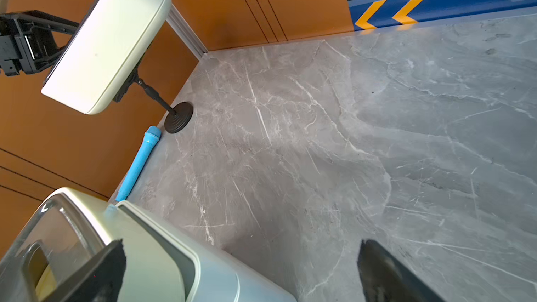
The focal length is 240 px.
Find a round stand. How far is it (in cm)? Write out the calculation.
Location: (177, 120)
Edges: (167, 131), (189, 103)
Size in pixels = √((189 − 167)² + (131 − 103)²) = 36 px
Physical size ≈ 11.4 cm
Depth = focal length × physical size ÷ size in pixels = 240 × 11.4 ÷ 36 = 76.0 cm
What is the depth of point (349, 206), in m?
0.388
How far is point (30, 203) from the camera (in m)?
0.659
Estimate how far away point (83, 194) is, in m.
0.238
